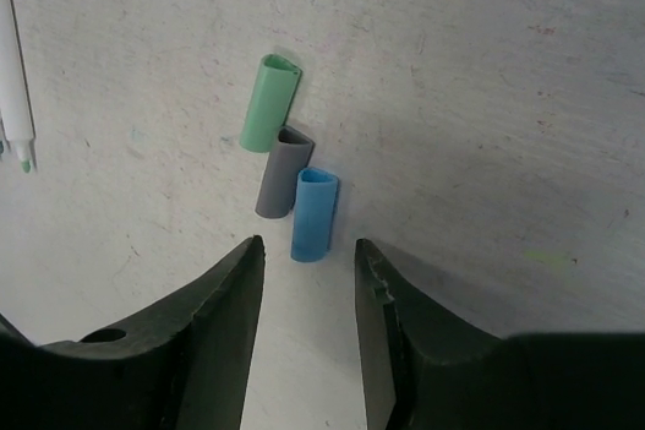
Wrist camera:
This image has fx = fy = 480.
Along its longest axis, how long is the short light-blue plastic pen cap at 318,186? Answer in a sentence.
Taking its longest dimension, the short light-blue plastic pen cap at 318,186 measures about 31 millimetres.
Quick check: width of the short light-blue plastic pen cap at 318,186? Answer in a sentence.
For the short light-blue plastic pen cap at 318,186, the width is 13 millimetres.
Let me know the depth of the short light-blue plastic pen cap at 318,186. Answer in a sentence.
The distance from the camera to the short light-blue plastic pen cap at 318,186 is 149 millimetres.
